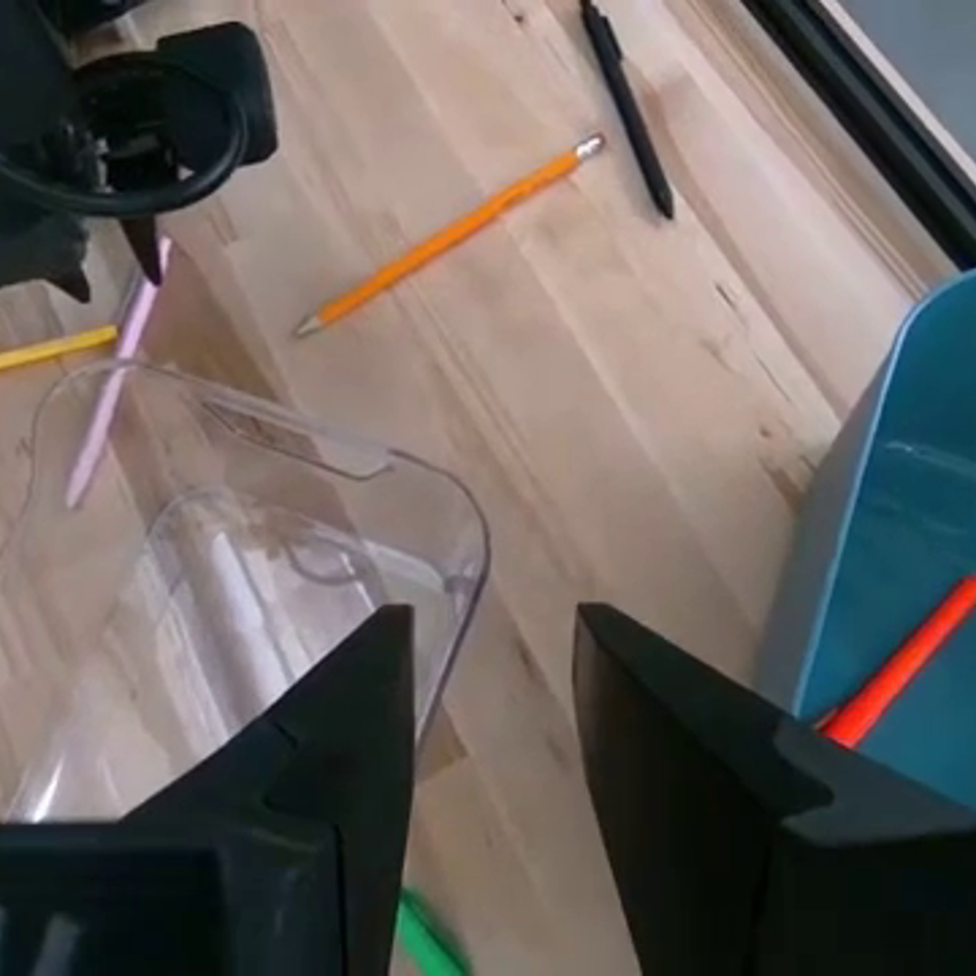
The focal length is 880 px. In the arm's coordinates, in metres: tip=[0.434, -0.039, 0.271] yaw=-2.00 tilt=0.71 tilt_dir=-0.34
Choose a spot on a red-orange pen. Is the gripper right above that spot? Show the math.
Red-orange pen: at (906, 665)
Spot straight below the gripper: (498, 762)
Gap right in the picture ≈ 0.174 m
Gap up in the picture ≈ 0.038 m
Picture right, in the arm's axes = (cos(yaw), sin(yaw)) = (cos(-2.00), sin(-2.00)) = (-0.416, -0.909)
Picture up, in the arm's axes = (-sin(yaw), cos(yaw)) = (0.909, -0.416)
Move = gap right × picture right + gap up × picture up = 0.174 × (-0.416, -0.909) + 0.038 × (0.909, -0.416) = (-0.038, -0.174) m
New position = tip + move = (0.434, -0.039) + (-0.038, -0.174) = (0.396, -0.213) m
Length of the move = √((-0.038)² + (-0.174)²) = 0.178 m
Lined up (within 0.02 m)? 0.178 ≥ 0.02, so no
